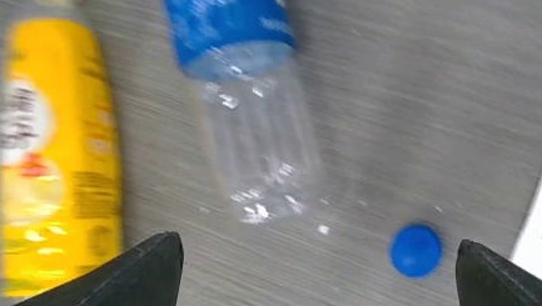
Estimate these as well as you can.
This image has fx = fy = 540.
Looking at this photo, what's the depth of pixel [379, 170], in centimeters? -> around 31.9 centimetres
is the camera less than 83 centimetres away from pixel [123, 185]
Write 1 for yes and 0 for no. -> 1
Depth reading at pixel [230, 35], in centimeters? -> around 29.2 centimetres
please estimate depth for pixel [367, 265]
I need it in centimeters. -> around 31.9 centimetres
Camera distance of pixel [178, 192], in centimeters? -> around 36.4 centimetres
